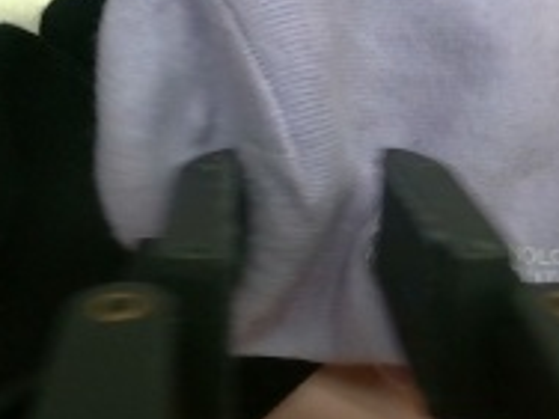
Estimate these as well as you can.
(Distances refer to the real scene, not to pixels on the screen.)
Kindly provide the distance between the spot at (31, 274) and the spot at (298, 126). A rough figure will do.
4 cm.

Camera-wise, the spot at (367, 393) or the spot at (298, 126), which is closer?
The spot at (298, 126).

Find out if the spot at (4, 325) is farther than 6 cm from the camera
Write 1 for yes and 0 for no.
1

